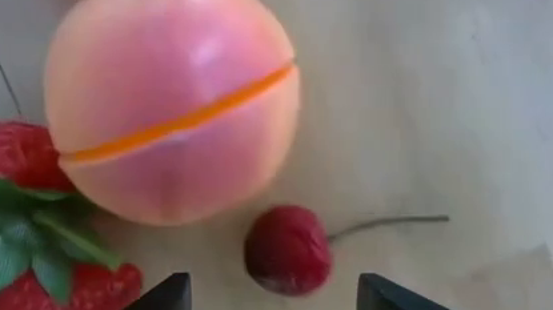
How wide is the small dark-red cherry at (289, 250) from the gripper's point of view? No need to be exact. It's about 2 centimetres across.
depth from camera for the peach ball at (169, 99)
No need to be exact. The camera is 7 centimetres from the peach ball at (169, 99).
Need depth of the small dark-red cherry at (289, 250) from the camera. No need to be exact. Looks like 11 centimetres.
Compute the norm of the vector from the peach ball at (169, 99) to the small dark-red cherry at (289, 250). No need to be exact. Close to 5 centimetres.
